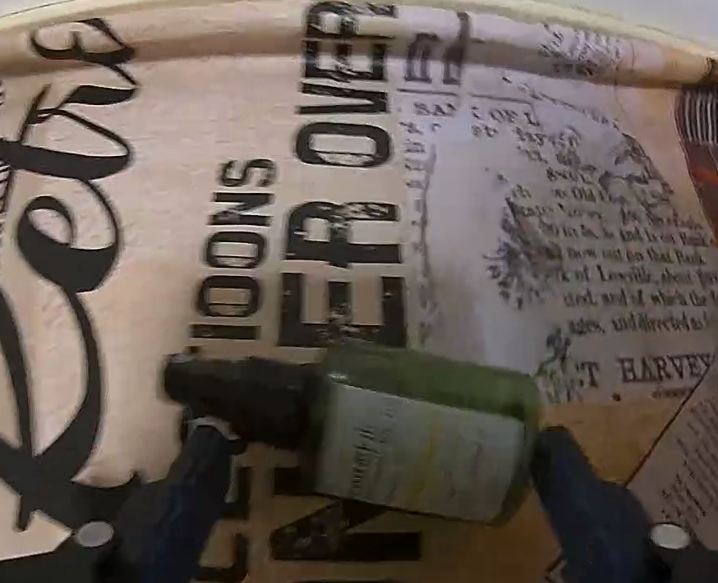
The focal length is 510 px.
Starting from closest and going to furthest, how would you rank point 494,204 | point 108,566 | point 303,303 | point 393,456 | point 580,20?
1. point 108,566
2. point 393,456
3. point 303,303
4. point 494,204
5. point 580,20

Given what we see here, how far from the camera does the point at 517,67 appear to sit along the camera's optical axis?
22.7cm

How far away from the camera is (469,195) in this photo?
0.188 metres

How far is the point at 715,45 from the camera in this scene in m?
0.218

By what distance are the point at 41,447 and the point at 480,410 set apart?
127mm

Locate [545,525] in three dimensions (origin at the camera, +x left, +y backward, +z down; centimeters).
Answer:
(-5.3, -12.7, 6.7)

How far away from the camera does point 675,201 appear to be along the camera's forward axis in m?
0.201

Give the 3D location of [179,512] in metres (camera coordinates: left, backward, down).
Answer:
(0.032, -0.080, 0.039)

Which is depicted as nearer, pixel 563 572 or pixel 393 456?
pixel 393 456

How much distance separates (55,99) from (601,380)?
269 millimetres

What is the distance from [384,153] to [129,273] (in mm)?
107

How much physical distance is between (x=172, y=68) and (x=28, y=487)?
19.1 cm

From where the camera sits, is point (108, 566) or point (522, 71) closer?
point (108, 566)

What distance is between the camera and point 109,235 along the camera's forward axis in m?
0.167

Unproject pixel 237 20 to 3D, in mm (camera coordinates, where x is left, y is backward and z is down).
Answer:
(56, -202, -123)

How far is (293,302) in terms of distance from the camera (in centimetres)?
15.9

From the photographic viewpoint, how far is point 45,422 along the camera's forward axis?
131 millimetres

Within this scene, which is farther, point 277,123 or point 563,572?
point 277,123

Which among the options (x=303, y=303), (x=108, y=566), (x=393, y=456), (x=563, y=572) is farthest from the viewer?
(x=303, y=303)

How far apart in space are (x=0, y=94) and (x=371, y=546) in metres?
0.278

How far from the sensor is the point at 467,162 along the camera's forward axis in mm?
197

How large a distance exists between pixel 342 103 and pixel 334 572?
182mm

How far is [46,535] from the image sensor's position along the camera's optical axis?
0.371 ft
